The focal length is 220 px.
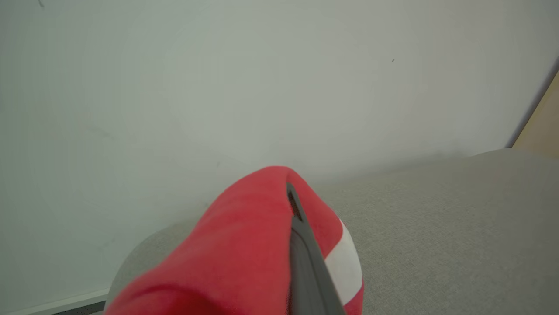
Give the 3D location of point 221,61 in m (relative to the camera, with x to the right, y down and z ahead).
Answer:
(-0.081, -0.158, 0.302)

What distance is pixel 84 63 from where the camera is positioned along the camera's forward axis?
25.5 cm

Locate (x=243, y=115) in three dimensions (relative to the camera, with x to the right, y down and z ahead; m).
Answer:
(-0.057, -0.095, 0.353)

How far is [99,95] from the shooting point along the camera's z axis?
0.277 meters

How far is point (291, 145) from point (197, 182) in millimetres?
188

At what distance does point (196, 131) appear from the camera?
1.125 ft

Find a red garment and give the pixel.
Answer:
(244,245)

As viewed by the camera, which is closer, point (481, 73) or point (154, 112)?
point (154, 112)

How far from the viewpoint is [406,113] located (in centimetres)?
45.7

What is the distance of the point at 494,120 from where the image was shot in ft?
1.837

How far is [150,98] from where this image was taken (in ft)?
0.978

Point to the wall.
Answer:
(218, 88)

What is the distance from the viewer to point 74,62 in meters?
0.250

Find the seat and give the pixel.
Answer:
(436, 228)

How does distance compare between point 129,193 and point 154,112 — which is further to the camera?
point 129,193

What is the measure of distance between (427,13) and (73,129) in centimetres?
58.7

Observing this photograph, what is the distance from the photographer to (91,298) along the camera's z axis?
44.4 centimetres

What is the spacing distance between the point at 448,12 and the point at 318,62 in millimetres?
264

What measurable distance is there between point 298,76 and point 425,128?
35.5 centimetres
